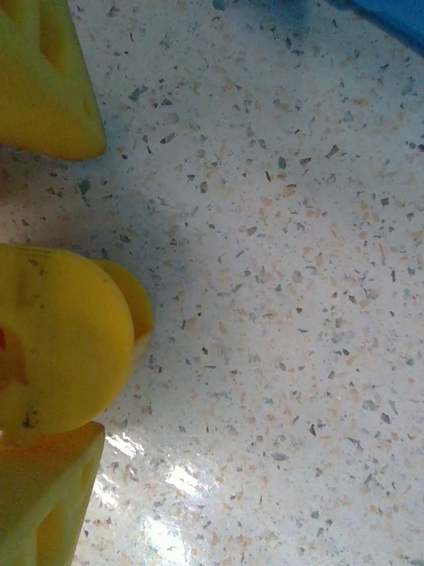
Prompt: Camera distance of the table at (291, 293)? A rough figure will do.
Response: Around 102 mm.

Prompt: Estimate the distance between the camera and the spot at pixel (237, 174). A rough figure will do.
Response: 102 mm.

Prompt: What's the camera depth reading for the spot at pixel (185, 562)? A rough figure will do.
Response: It's about 101 mm away.

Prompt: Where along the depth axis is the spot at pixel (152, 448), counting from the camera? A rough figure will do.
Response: The depth is 101 mm.

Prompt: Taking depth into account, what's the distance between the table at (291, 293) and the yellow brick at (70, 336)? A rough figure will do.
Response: It's about 62 mm.

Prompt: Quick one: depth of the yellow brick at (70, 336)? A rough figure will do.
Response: The depth is 69 mm.

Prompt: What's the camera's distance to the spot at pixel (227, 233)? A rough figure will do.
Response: About 102 mm from the camera.

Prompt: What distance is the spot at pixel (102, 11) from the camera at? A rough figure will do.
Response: I'd say 101 mm.

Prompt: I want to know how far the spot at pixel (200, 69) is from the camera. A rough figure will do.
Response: I'd say 102 mm.

